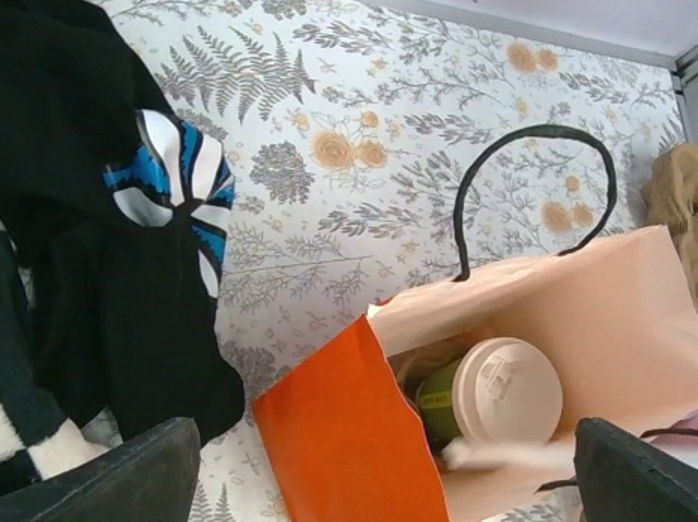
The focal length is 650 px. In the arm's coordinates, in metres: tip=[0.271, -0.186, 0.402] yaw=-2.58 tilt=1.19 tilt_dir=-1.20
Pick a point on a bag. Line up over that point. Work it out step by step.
Bag: at (593, 303)
Where the gripper would land: (172, 493)
Gap right in the picture: about 0.241 m
Gap up in the picture: about 0.125 m
Picture right, in the arm's axes = (cos(yaw), sin(yaw)) = (cos(-2.58), sin(-2.58)) = (-0.846, -0.533)
Picture up, in the arm's axes = (-sin(yaw), cos(yaw)) = (0.533, -0.846)
Move = gap right * picture right + gap up * picture up = 0.241 * (-0.846, -0.533) + 0.125 * (0.533, -0.846) = (-0.137, -0.234) m
Target = tip + move = (0.271, -0.186) + (-0.137, -0.234) = (0.134, -0.420) m
Distance to move = sqrt((-0.137)^2 + (-0.234)^2) = 0.271 m
Lined up to begin with (within 0.02 m)? 0.271 >= 0.02, so no
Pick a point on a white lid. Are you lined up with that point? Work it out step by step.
White lid: at (509, 398)
Where the gripper would land: (172, 493)
Gap right in the picture: about 0.210 m
Gap up in the picture: about 0.067 m
Picture right, in the arm's axes = (cos(yaw), sin(yaw)) = (cos(-2.58), sin(-2.58)) = (-0.846, -0.533)
Picture up, in the arm's axes = (-sin(yaw), cos(yaw)) = (0.533, -0.846)
Move = gap right * picture right + gap up * picture up = 0.210 * (-0.846, -0.533) + 0.067 * (0.533, -0.846) = (-0.142, -0.169) m
Target = tip + move = (0.271, -0.186) + (-0.142, -0.169) = (0.129, -0.355) m
Distance to move = sqrt((-0.142)^2 + (-0.169)^2) = 0.221 m
Lined up (within 0.02 m)? 0.221 >= 0.02, so no
